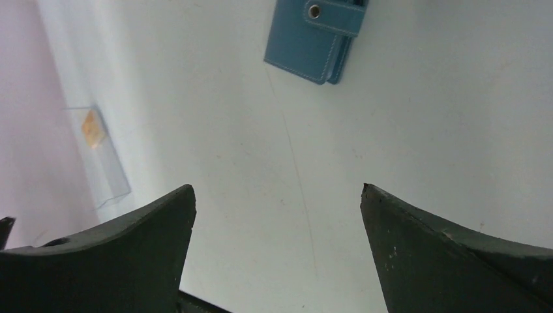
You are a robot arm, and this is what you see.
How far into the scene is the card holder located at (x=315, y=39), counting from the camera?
around 22.7 cm

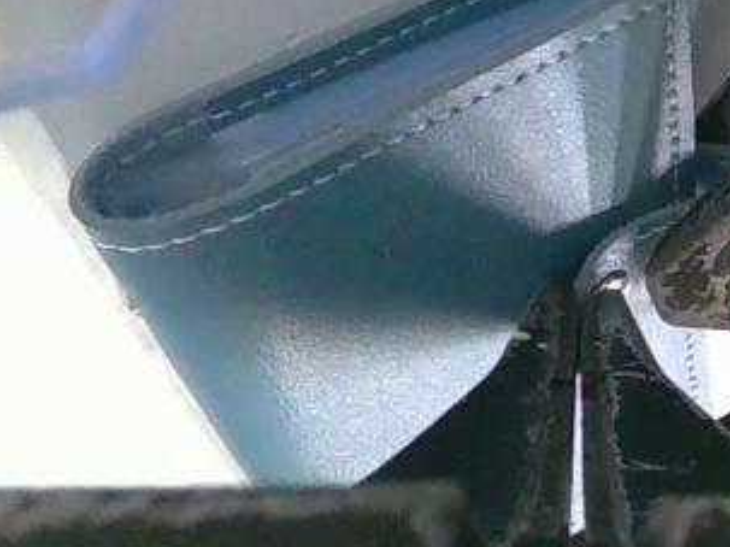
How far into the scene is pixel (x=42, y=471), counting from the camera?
around 15.5 cm

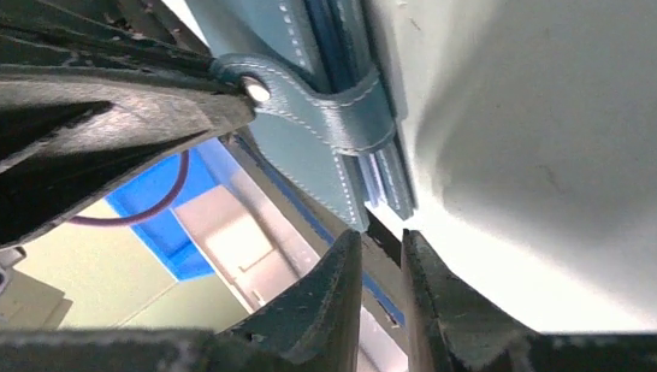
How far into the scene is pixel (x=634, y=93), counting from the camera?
around 6.5 cm

